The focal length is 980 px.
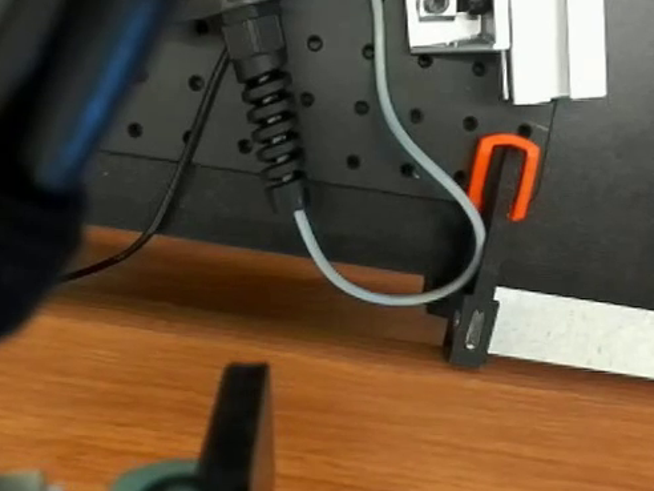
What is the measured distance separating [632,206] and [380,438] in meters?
0.161

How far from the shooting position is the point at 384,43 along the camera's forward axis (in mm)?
432

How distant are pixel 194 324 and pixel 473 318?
0.412ft

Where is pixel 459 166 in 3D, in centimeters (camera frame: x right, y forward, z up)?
(6.1, 44.9, 3.6)

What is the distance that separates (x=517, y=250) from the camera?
0.463m

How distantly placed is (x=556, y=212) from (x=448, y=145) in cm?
6.2

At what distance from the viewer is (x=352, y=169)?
44.9 centimetres

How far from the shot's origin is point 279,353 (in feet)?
1.439

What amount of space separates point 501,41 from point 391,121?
0.058 meters

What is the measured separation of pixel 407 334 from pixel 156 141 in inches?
5.77

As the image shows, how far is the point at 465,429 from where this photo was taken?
44.1cm

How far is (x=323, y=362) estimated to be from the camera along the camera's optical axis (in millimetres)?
437

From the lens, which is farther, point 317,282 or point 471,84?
point 317,282

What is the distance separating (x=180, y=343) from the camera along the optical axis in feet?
1.433

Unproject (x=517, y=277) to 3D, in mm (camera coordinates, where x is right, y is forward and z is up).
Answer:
(92, 467, -16)

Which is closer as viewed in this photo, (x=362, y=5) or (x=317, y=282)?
(x=362, y=5)

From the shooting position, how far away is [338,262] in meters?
0.465

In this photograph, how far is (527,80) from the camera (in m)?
0.418

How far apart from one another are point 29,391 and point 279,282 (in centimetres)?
12.5

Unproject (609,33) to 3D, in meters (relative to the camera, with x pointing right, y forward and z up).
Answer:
(0.128, 0.439, 0.095)
